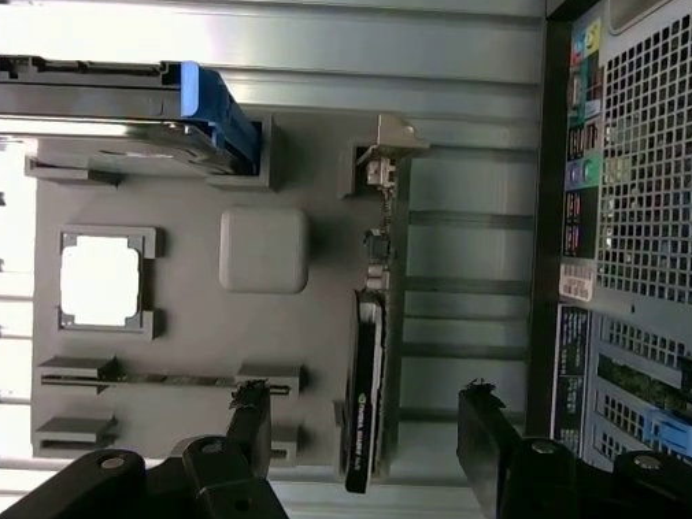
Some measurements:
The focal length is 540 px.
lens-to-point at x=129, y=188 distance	12.2 inches
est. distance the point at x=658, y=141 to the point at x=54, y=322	12.4 inches
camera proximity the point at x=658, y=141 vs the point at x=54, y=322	the point at x=658, y=141
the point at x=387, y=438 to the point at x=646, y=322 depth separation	3.2 inches
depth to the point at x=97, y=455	4.0 inches
